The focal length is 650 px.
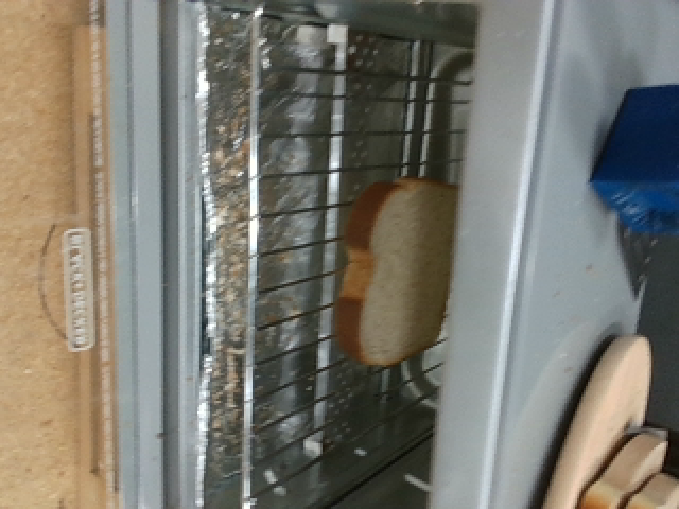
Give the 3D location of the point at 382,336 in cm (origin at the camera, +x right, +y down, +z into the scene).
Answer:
(1.9, 4.7, 36.0)

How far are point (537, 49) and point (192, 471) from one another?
27.7 centimetres

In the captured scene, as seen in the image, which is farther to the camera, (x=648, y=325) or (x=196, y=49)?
(x=648, y=325)

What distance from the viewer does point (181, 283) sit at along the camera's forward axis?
1.071ft

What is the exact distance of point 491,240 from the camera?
24.2 centimetres

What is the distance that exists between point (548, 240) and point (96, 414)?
27.5cm

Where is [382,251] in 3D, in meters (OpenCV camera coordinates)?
(0.018, 0.000, 0.342)

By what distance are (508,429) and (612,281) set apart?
111 millimetres

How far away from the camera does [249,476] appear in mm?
395

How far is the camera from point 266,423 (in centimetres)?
42.3

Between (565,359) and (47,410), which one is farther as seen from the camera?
(47,410)

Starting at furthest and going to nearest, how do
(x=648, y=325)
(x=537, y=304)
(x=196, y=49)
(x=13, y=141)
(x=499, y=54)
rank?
(x=648, y=325) → (x=13, y=141) → (x=196, y=49) → (x=537, y=304) → (x=499, y=54)

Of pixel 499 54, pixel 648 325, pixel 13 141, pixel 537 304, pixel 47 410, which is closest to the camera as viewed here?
pixel 499 54

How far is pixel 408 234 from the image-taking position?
1.170ft

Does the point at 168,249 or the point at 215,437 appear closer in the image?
the point at 168,249

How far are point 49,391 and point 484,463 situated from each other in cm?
25.2

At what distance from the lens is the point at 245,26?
0.34 metres

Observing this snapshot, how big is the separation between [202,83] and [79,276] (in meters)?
0.11

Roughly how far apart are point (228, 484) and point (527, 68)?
29.7 cm

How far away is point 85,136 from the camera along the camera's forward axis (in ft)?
1.12

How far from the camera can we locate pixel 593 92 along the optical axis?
256mm

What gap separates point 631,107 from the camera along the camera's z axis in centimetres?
27.8

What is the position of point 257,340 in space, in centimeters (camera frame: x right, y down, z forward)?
(-5.7, 5.5, 40.2)
